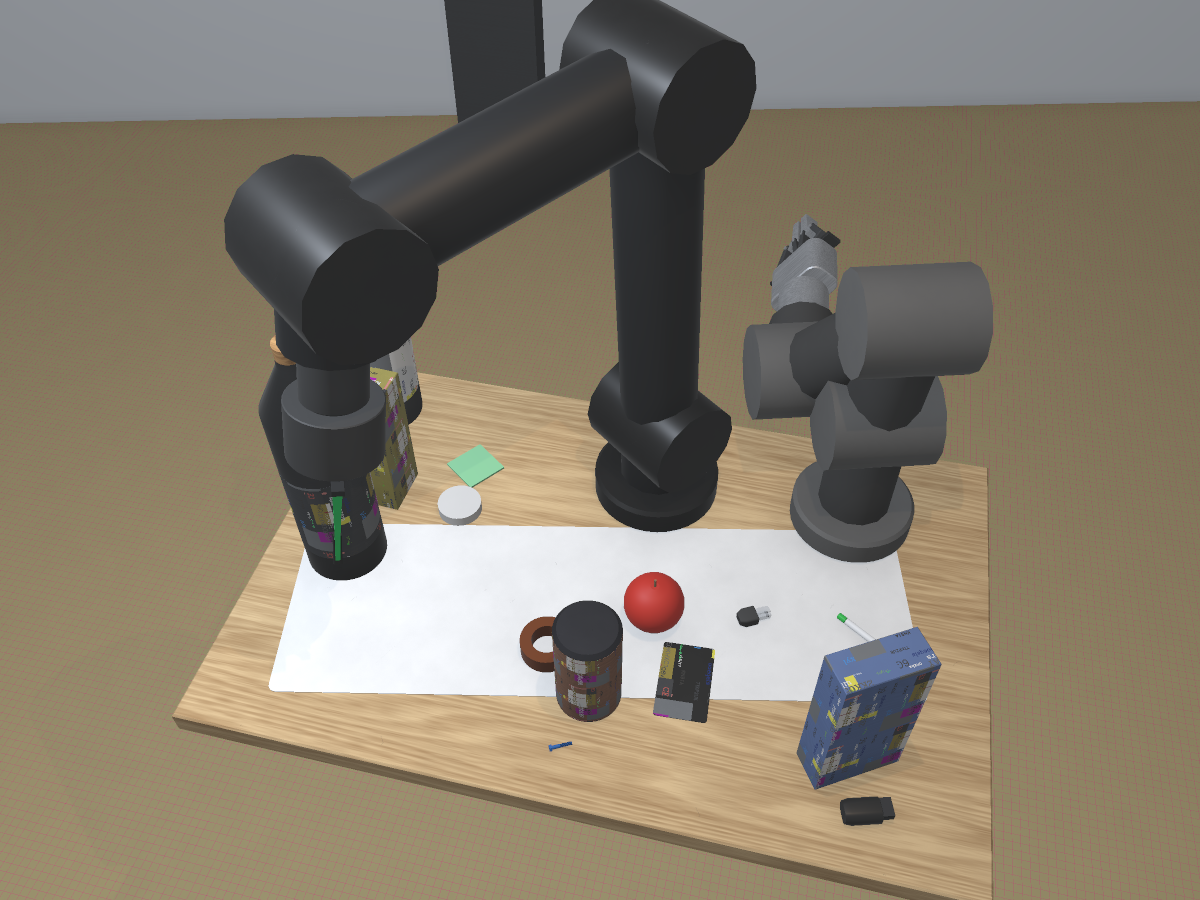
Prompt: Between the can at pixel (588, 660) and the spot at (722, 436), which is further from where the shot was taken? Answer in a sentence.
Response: The more distant is the spot at (722, 436).

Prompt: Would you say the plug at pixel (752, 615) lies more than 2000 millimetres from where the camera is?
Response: No

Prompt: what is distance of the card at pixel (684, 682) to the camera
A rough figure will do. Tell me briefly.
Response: Somewhere near 1069 millimetres.

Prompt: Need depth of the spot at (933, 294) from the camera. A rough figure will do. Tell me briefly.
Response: 926 millimetres or so.

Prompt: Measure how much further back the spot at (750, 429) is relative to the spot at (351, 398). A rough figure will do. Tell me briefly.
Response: 496 millimetres, approximately.

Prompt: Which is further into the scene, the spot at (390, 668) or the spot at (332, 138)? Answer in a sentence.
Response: The spot at (332, 138) is more distant.

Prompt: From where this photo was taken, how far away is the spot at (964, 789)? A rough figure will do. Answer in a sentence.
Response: It's 993 millimetres away.

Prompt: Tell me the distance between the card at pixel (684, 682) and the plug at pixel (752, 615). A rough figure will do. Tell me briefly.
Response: Straight line: 105 millimetres.

